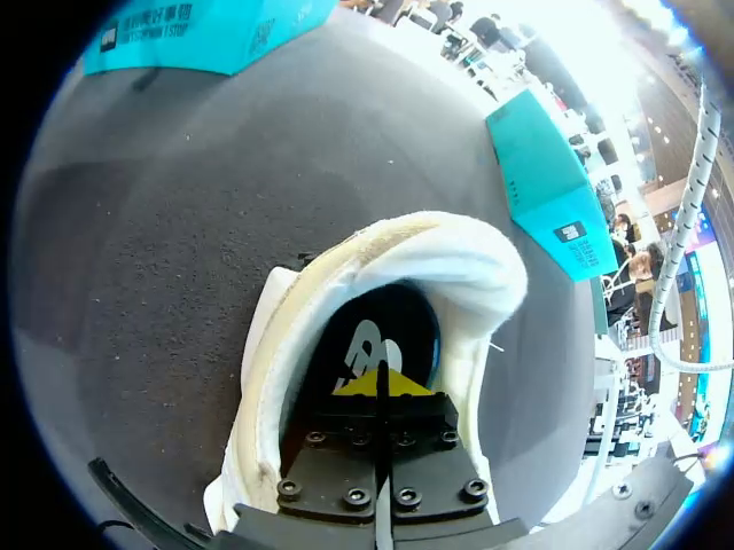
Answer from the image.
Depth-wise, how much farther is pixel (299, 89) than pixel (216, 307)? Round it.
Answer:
6 cm
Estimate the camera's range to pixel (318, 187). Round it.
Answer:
17 cm
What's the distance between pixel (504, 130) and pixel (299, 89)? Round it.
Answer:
39 cm
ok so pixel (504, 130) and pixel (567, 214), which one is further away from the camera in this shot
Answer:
pixel (504, 130)
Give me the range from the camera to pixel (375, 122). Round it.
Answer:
22 cm
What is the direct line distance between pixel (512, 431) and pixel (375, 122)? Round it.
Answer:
40 cm
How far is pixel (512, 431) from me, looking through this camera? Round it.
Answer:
23 cm
